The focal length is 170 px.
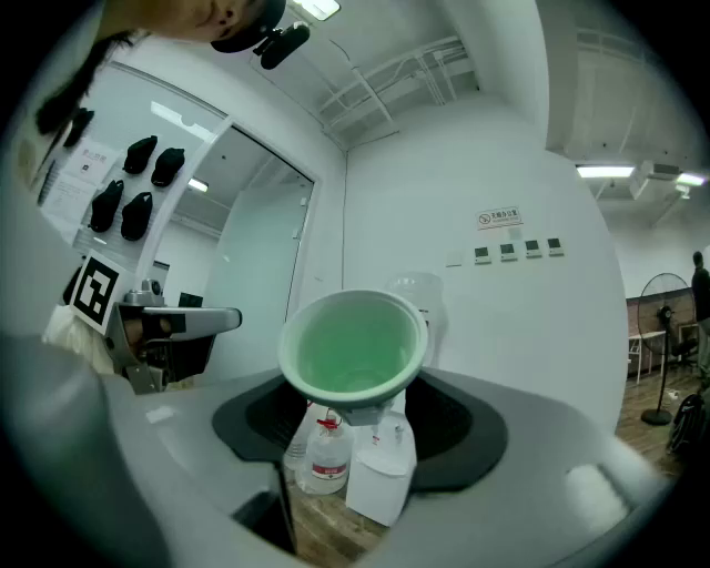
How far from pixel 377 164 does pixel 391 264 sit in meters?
1.175

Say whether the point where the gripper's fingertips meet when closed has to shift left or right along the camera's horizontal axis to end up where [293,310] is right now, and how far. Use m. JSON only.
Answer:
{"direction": "left", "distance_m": 0.464}

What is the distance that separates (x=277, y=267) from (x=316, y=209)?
26.01 inches

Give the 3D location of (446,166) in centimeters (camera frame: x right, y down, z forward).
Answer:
(71.4, -89.7, 106.1)

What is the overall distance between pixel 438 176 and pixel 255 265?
1.663 m

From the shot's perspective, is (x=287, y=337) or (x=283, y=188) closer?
(x=287, y=337)

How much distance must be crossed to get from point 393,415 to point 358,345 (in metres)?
0.716

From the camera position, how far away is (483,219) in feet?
2.726

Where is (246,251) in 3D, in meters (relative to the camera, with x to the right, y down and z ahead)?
(-0.997, -0.280, 1.374)

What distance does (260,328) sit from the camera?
1178 millimetres

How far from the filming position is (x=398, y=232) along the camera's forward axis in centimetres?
117.0

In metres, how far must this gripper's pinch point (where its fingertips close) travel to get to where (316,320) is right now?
0.033

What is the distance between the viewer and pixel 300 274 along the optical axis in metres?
1.304

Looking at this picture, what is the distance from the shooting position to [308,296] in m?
1.337

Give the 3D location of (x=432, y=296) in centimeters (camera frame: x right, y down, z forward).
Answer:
(34.7, 6.8, 71.4)

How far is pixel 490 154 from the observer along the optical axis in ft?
2.805

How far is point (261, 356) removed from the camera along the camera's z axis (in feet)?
3.673

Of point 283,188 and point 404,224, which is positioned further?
point 283,188

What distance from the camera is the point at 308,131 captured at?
4.975 feet

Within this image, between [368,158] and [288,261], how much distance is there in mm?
1473

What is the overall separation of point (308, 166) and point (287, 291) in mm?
1256

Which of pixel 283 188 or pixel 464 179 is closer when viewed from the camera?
pixel 464 179

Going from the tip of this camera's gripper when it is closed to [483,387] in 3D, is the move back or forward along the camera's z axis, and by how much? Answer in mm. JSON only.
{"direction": "back", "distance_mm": 46}

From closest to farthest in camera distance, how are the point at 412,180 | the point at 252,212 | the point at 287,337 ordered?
1. the point at 287,337
2. the point at 412,180
3. the point at 252,212

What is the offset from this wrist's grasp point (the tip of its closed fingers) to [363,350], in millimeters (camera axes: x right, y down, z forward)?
(13, -3, 10)

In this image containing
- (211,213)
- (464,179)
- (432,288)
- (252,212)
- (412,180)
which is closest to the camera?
(432,288)

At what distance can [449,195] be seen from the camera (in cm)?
99.9
